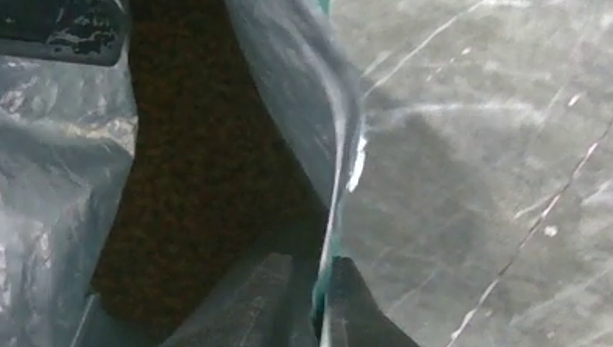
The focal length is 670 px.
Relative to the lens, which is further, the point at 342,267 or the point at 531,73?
the point at 531,73

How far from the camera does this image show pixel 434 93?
437mm

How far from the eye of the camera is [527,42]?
0.42 meters

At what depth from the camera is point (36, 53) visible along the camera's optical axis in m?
0.14

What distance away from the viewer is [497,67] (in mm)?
426

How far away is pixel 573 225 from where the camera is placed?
0.39 m

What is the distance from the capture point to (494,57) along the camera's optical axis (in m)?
0.43

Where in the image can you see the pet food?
[199,158]

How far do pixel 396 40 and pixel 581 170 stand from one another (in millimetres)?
148

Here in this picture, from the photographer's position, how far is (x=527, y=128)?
412 millimetres

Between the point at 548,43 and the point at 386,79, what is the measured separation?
0.347 feet

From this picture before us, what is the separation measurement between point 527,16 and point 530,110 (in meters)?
0.06

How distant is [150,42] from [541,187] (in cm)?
30.2

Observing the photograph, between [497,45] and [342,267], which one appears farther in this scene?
[497,45]

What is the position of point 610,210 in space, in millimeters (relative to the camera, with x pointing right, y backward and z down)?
(179, -385, 22)

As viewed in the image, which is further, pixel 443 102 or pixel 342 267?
pixel 443 102

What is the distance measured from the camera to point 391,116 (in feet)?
1.46

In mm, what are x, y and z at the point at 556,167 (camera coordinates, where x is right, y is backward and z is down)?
(152, -401, -4)
